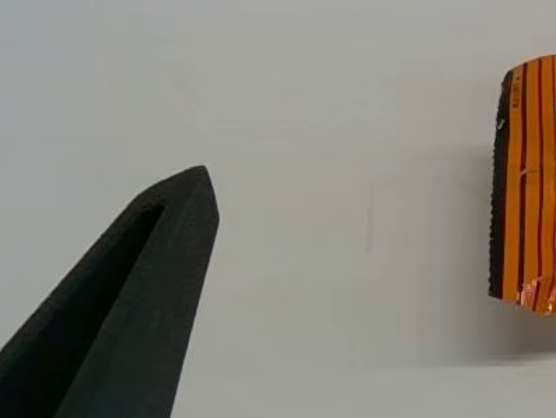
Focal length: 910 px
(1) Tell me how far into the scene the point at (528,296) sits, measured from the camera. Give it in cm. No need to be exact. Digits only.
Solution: 24
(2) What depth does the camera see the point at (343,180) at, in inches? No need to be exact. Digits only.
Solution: 13
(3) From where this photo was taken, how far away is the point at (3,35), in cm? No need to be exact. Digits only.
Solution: 45
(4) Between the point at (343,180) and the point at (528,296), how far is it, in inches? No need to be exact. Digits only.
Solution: 4
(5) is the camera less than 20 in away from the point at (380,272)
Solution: yes
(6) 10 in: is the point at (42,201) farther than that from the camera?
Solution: yes
